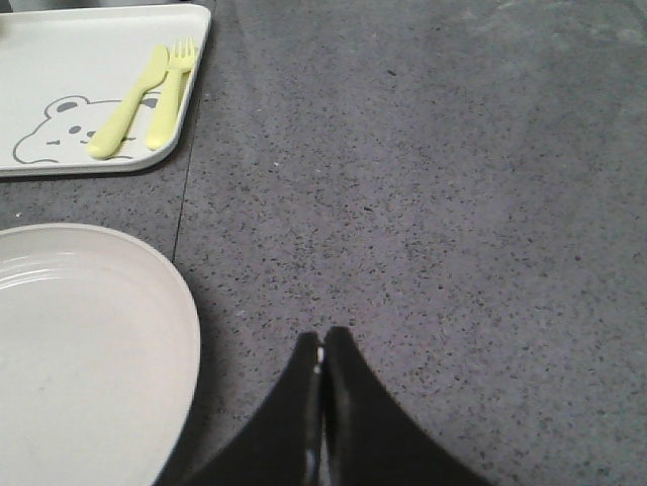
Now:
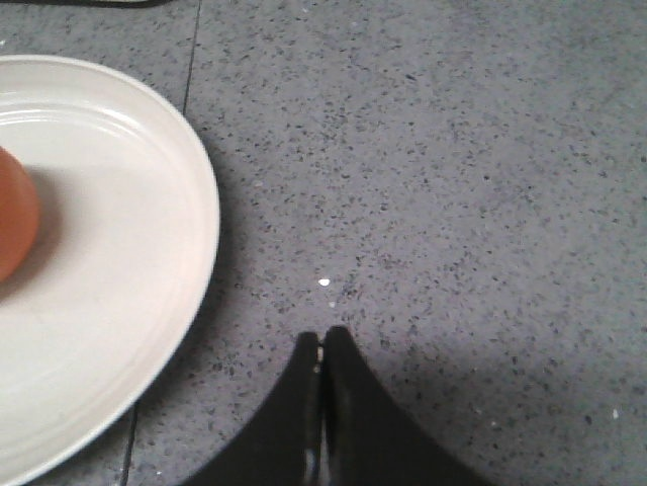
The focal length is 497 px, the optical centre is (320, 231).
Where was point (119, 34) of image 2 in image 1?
[119, 199]
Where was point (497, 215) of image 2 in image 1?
[453, 319]
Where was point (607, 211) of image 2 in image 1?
[551, 306]
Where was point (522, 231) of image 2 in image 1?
[477, 332]
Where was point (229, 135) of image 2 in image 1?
[213, 273]
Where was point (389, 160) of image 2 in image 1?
[354, 280]
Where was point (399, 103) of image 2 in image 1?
[359, 231]
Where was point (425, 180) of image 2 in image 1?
[386, 295]
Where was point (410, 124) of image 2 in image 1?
[370, 247]
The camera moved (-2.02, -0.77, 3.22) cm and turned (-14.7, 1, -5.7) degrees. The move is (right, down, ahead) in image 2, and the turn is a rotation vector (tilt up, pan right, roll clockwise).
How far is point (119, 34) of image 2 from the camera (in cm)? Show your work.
Match in image 1: (119, 199)
Lens distortion: small
Corrected for the turn = (119, 199) rotated by (14.7, -1, 5.7) degrees = (108, 43)
Shift in x = 108 - 119 = -11 px
Pixels from centre = 108 - 320 = -212 px
Depth = (focal length × move right - pixels from centre × move ahead) / shift = (497 × (-2.02) - (-212) × 3.22) / (-11) = (-1003.94 - (-682.64)) / (-11) = -321.3 / (-11) = 29.2 cm
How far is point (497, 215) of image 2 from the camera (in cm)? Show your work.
Match in image 1: (453, 319)
Lens distortion: small
Corrected for the turn = (453, 319) rotated by (14.7, -1, 5.7) degrees = (439, 203)
Shift in x = 439 - 497 = -58 px
Pixels from centre = 439 - 320 = 119 px
Depth = (focal length × move right - pixels from centre × move ahead) / shift = (497 × (-2.02) - 119 × 3.22) / (-58) = (-1003.94 - 383.18) / (-58) = -1387.12 / (-58) = 23.9 cm
